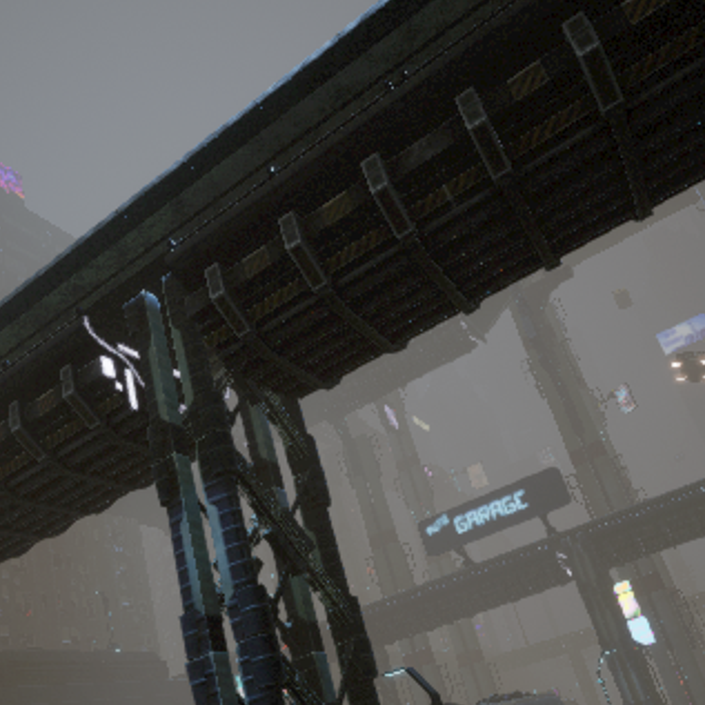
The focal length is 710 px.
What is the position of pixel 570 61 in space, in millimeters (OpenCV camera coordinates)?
(2405, -3133, 8891)

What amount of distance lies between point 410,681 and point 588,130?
45105mm

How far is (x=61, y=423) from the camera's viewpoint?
11678mm

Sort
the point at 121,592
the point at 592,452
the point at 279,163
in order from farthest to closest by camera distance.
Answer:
the point at 121,592, the point at 592,452, the point at 279,163

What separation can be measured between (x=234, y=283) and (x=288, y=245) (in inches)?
40.1

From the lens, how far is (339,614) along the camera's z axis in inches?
422

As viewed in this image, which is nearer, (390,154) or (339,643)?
(390,154)

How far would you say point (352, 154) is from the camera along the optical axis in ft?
32.6

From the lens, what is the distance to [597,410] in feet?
191

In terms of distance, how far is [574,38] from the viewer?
28.9 feet

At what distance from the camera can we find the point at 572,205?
9978mm

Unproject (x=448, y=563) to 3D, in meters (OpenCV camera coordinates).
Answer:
(8.13, 18.23, 59.02)

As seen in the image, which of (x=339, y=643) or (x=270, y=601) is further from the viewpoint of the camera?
(x=339, y=643)

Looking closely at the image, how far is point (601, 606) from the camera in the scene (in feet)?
119

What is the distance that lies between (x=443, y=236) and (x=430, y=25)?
7.98ft

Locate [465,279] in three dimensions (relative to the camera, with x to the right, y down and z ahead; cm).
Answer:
(161, -96, 1079)

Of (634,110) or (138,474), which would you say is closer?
(634,110)

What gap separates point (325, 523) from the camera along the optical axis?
38.4 ft

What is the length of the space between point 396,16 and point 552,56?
1.88 meters

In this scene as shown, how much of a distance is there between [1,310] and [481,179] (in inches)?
298

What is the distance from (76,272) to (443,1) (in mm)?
6259

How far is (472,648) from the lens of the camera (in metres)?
55.3

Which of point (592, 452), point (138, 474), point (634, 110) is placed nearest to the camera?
point (634, 110)
